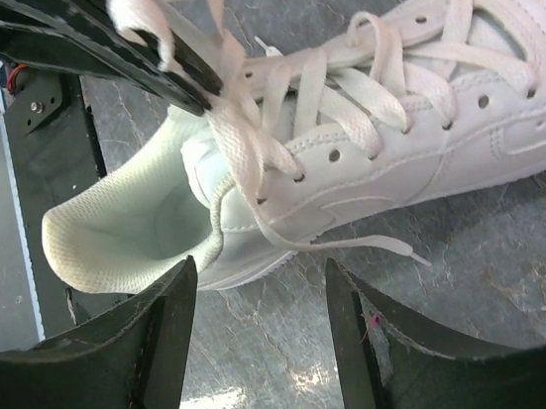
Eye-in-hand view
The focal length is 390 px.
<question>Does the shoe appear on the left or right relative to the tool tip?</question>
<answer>right</answer>
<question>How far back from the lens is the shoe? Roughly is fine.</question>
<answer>12 centimetres</answer>
